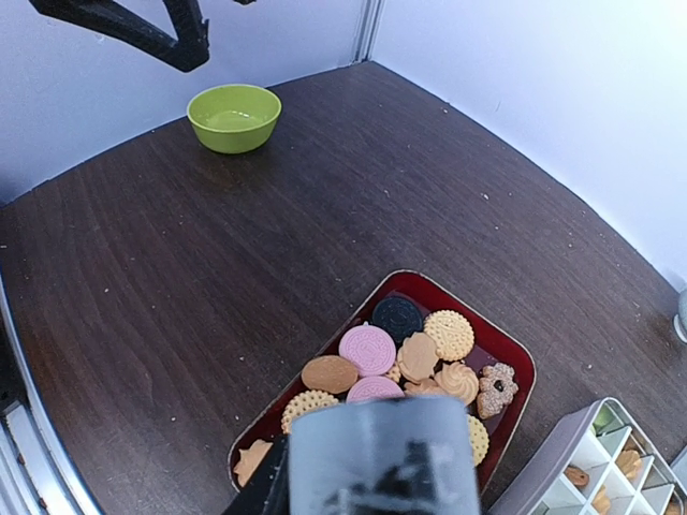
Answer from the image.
Q1. Would you say the point at x=483, y=369 lies more than 40 centimeters from where the camera is? Write 1 for yes and 0 for no.
A1. 0

Q2. Would you say the point at x=554, y=27 lies more than 20 centimeters from where the camera is? Write 1 for yes and 0 for no.
A2. 1

Q3. Would you say the point at x=248, y=187 lies more than 71 centimeters from where the camera is? Write 1 for yes and 0 for no.
A3. 0

Q4. Would you say the point at x=346, y=244 lies more than 24 centimeters from where the camera is? Write 1 for yes and 0 for no.
A4. 1

Q5. Would you say the point at x=133, y=363 lies more than 11 centimeters from where the camera is? Write 1 for yes and 0 for no.
A5. 1

Q6. Would you say the point at x=628, y=487 lies more than 9.8 centimeters from where the camera is? Write 1 for yes and 0 for no.
A6. 1

Q7. Between the point at x=346, y=244 and the point at x=554, y=27, what's the distance (centimeters)?
A7. About 47.3 centimeters

Q8. At what distance from the camera does the point at x=172, y=437 appear (centimeters)?
A8. About 22.2 centimeters

